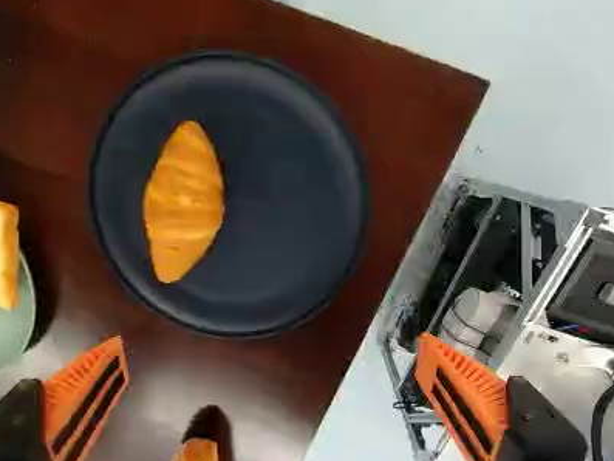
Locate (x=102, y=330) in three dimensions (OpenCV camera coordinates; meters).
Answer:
(-0.226, 0.110, 0.381)

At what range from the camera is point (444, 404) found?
15.4 centimetres

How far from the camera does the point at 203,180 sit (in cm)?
30.1

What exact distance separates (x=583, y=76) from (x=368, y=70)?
3.158 feet

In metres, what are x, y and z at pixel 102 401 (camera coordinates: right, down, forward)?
(-0.086, 0.072, 0.143)

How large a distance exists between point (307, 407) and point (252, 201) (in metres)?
0.23

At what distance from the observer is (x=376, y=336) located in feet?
3.73

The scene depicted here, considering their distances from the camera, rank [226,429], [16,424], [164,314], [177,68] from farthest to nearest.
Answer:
[226,429] > [164,314] > [177,68] > [16,424]

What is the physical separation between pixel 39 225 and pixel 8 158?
0.07 m

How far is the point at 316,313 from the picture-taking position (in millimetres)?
350

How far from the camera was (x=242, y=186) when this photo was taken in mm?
336

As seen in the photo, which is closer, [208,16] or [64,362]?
[208,16]

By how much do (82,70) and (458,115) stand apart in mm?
320

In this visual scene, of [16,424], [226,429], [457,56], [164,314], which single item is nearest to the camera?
[16,424]

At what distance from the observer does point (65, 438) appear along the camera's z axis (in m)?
0.11

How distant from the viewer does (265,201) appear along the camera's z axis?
339 millimetres

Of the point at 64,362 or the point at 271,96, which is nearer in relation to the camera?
the point at 271,96

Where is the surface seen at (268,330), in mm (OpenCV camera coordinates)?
(-38, 99, 356)

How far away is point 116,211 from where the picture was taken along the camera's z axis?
1.110ft

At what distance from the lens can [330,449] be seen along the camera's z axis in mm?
1238

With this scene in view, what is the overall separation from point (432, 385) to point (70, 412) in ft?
0.49

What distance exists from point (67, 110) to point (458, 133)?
34.1 centimetres

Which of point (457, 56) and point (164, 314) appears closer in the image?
point (164, 314)
